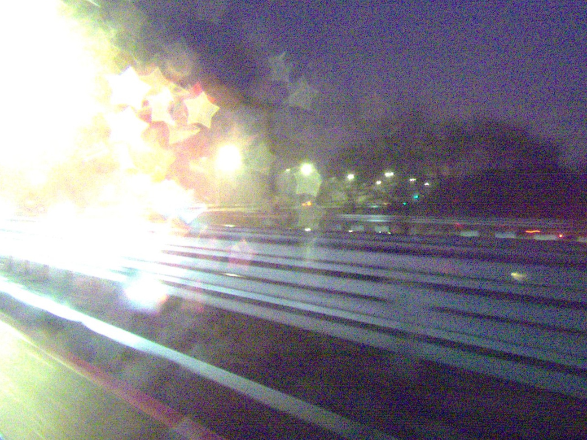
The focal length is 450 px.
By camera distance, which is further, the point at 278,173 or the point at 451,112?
the point at 451,112

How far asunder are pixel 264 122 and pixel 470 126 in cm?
1554

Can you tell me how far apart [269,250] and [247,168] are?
472cm

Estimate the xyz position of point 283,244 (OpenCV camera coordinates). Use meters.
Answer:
(-0.29, 0.77, 14.67)

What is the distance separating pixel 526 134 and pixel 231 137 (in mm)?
19400

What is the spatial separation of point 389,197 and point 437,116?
21.0 ft

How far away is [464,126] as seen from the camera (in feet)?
98.6

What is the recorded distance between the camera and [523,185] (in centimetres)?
2678

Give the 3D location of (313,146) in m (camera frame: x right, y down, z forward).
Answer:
(1.97, -6.73, 42.02)

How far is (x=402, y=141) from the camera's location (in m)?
29.6

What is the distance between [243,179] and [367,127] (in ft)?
34.3

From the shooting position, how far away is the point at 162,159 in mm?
42094

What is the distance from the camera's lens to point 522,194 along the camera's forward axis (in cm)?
2775

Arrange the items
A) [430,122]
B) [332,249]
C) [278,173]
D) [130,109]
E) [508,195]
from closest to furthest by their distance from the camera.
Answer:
[332,249], [130,109], [278,173], [430,122], [508,195]

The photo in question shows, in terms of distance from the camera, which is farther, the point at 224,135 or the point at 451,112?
the point at 451,112

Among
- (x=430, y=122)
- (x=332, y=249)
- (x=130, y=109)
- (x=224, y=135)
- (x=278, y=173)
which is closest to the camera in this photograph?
(x=332, y=249)

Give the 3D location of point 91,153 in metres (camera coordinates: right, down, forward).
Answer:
(-35.55, -11.58, 82.14)

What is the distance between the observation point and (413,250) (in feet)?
38.7

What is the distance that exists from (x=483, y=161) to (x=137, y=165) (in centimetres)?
2951

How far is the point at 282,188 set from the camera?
25861 mm

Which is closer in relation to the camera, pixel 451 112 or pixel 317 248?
pixel 317 248

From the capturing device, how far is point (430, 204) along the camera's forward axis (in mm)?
32099

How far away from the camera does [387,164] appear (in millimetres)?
32375
